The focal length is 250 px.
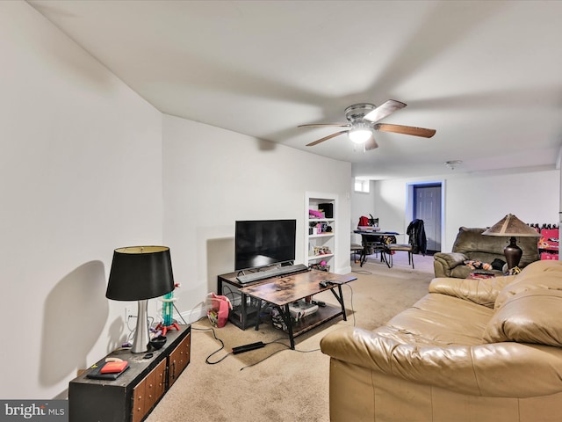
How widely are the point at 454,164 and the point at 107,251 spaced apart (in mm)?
6052

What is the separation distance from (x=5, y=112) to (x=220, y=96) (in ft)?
4.70

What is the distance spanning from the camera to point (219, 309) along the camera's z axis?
2.77 meters

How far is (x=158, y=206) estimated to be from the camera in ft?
8.38

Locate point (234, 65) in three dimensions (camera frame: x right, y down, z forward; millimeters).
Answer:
(-327, -1011, 1740)

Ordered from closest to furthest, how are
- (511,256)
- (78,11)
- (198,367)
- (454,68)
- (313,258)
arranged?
1. (78,11)
2. (454,68)
3. (198,367)
4. (511,256)
5. (313,258)

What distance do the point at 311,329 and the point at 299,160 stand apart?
2.61 m

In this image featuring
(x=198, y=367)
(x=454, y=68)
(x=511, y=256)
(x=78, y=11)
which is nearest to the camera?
(x=78, y=11)

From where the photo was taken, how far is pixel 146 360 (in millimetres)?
1608

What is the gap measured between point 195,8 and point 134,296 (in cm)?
164

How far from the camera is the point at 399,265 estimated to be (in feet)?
19.8

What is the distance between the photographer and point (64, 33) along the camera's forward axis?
1.43 metres

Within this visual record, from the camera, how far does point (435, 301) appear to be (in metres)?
2.27

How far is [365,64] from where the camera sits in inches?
67.3

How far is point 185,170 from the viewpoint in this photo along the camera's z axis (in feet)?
9.24

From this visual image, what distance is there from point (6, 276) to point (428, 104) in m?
3.14

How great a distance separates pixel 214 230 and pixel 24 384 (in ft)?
6.58

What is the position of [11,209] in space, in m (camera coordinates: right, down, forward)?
(-1.23, -0.01, 1.14)

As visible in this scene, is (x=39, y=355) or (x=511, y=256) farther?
(x=511, y=256)

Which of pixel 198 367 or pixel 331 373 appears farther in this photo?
pixel 198 367

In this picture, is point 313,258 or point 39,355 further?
point 313,258

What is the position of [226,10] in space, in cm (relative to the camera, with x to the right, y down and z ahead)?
(-27, -101, 126)

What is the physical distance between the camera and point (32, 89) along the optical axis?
125 cm
